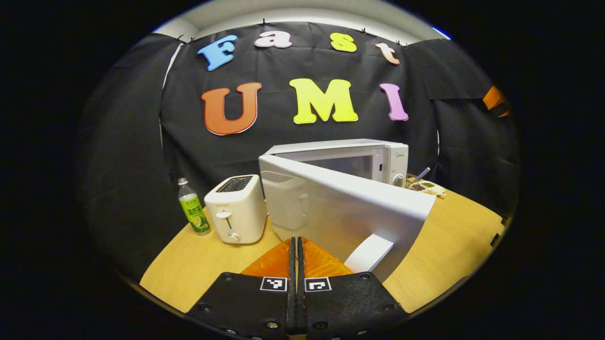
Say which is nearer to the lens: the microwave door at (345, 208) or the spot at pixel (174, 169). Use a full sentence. Between the spot at pixel (174, 169) and the microwave door at (345, 208), the nearer to the camera turns out to be the microwave door at (345, 208).
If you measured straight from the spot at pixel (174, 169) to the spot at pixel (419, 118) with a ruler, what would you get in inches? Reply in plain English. Straight-line distance, the spot at pixel (174, 169) to the spot at pixel (419, 118): 59 inches.
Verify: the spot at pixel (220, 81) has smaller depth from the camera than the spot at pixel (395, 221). no
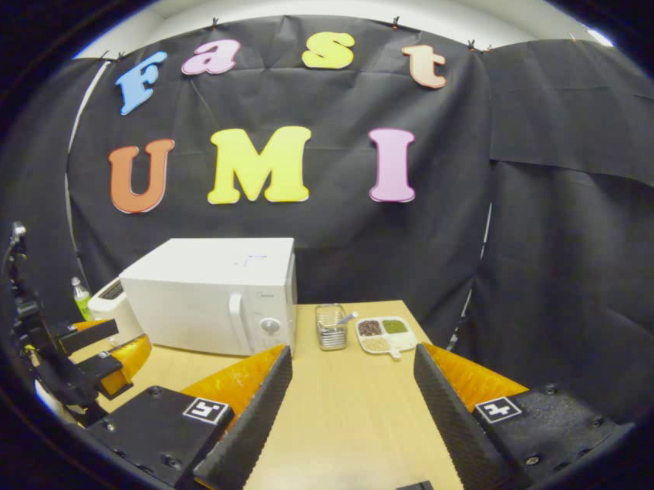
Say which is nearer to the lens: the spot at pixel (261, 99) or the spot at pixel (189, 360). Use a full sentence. Between the spot at pixel (189, 360) and the spot at pixel (261, 99), the nearer to the camera turns out to be the spot at pixel (189, 360).
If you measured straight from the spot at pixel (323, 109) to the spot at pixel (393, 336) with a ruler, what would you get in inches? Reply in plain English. Straight-line distance, the spot at pixel (323, 109) to the spot at pixel (393, 336): 34 inches.
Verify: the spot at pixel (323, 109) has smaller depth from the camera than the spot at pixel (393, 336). no
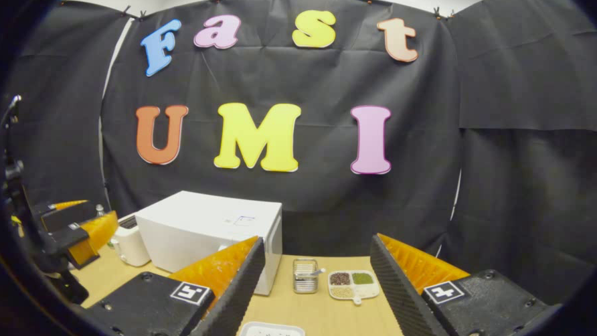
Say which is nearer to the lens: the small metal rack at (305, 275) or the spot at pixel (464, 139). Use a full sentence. Between the spot at pixel (464, 139) and the small metal rack at (305, 275), the nearer to the camera turns out to be the small metal rack at (305, 275).
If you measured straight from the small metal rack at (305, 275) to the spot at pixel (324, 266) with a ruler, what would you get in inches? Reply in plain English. Straight-line distance, the small metal rack at (305, 275) to the spot at pixel (324, 266): 6 inches.
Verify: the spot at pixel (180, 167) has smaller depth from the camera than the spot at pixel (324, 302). no
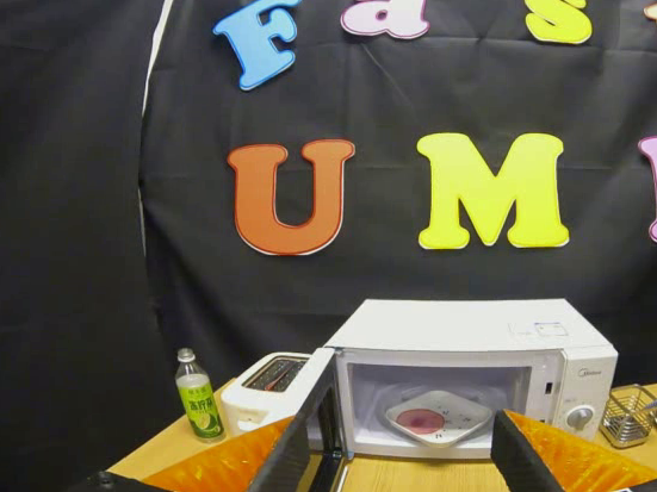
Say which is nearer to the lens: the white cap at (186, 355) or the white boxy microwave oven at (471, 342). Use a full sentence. Between the white boxy microwave oven at (471, 342) and the white cap at (186, 355), the nearer to the camera turns out to be the white boxy microwave oven.
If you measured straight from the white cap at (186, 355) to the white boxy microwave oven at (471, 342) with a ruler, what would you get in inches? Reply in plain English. Straight-line distance, the white cap at (186, 355) to the white boxy microwave oven at (471, 342): 17 inches.
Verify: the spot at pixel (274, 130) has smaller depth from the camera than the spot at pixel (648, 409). no
